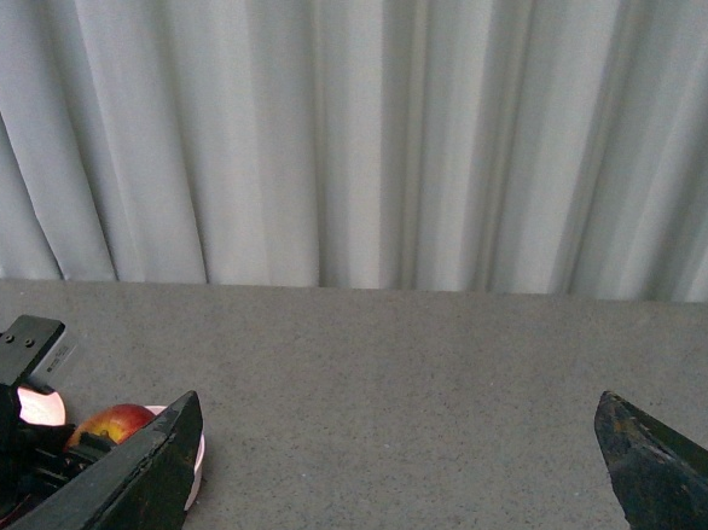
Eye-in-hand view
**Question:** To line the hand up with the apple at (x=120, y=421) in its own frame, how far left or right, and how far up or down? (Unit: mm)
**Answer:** 181 millimeters left, 192 millimeters down

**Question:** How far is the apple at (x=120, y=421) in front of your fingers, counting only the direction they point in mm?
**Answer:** approx. 186 millimeters

